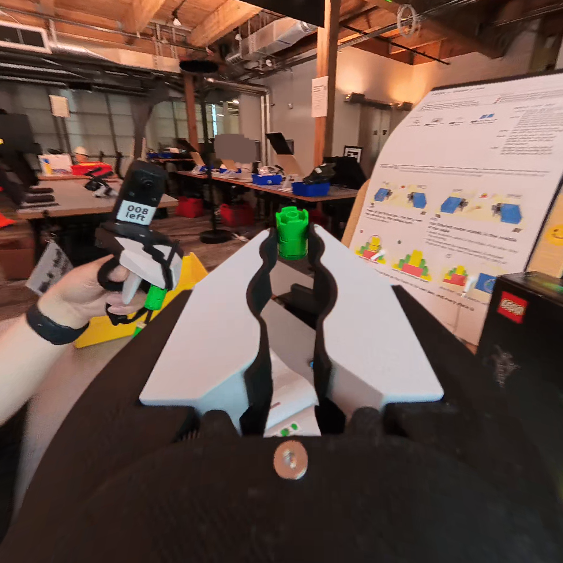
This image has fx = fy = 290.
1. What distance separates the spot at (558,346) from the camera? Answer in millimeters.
249mm, roughly.
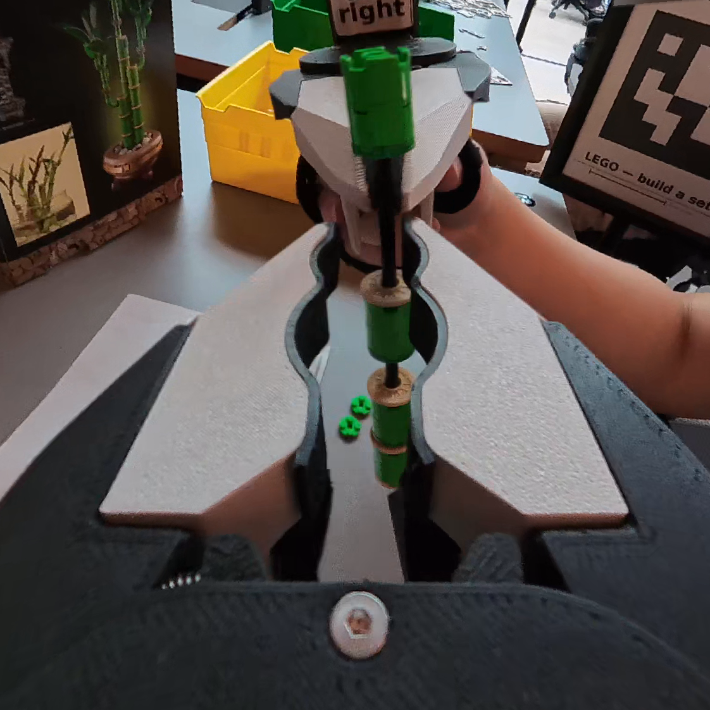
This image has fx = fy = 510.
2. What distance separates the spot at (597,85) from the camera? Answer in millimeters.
558mm, roughly.
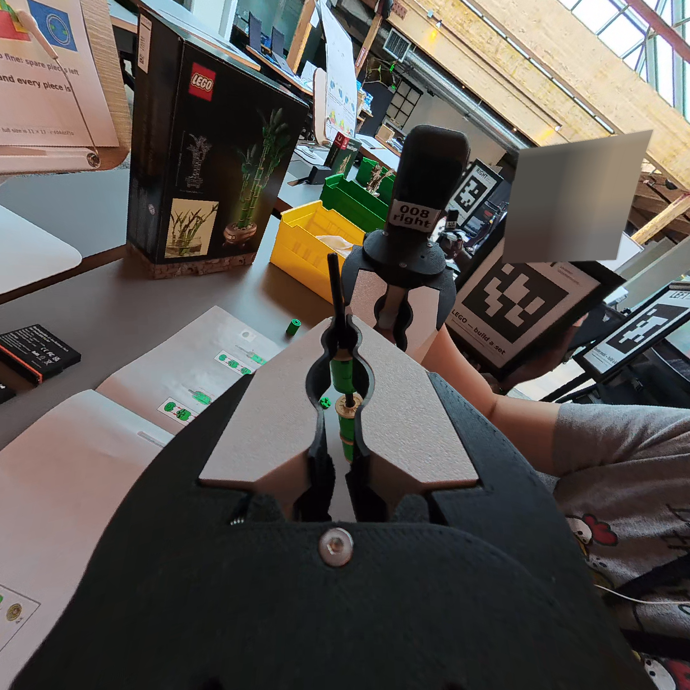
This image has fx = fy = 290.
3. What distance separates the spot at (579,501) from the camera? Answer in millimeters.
363mm, roughly.
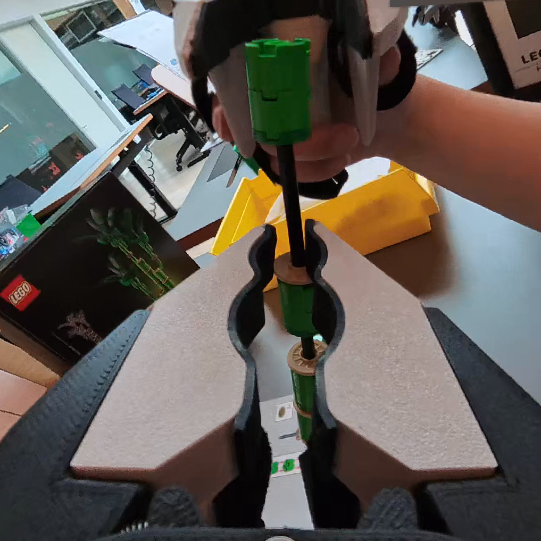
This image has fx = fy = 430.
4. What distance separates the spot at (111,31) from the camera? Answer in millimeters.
1376mm, roughly.
